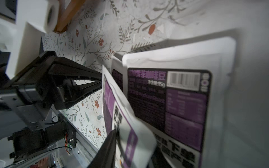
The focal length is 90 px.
- Would you say the lifted purple pouch @ (x=116, y=110) sits under 3 in away from the camera? Answer yes or no.
- no
- Depth difference? point (x=125, y=90) vs. point (x=204, y=95).
- About 2.3 in.
- Between point (x=173, y=96) and the lifted purple pouch @ (x=116, y=110), what's the distance?
- roughly 2.4 in
